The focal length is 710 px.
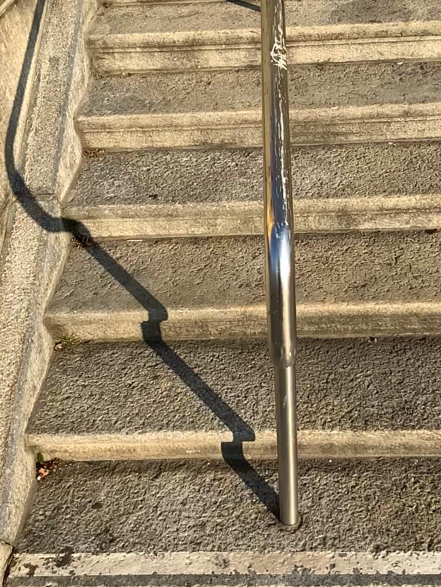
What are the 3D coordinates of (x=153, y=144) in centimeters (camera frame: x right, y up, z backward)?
(-21, 47, -221)

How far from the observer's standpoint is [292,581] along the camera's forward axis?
5.08 feet

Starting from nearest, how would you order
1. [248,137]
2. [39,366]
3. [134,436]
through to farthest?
[134,436], [39,366], [248,137]

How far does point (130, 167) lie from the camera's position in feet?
7.08

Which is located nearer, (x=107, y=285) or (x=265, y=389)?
(x=265, y=389)

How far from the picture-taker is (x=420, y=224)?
1.99 m

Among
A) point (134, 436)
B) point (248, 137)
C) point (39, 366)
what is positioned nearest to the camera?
point (134, 436)

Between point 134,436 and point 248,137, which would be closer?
point 134,436

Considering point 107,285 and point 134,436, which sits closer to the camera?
point 134,436

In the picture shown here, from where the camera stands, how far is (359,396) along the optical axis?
1753 mm

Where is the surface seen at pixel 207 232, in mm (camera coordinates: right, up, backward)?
(-36, 180, -2071)

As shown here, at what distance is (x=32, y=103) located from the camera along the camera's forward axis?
2057 mm

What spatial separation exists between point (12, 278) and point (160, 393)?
0.50 meters

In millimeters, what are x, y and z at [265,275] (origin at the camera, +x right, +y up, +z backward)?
(112, 45, -1789)

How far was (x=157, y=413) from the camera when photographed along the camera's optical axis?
5.78 feet

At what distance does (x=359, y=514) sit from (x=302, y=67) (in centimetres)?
139

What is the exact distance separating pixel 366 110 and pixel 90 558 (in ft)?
4.83

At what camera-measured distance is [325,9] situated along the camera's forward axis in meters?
2.40

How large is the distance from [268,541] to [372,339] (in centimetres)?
61

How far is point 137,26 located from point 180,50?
19cm

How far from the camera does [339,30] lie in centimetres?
235

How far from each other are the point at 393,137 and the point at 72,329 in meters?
1.10

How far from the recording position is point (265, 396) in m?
1.76
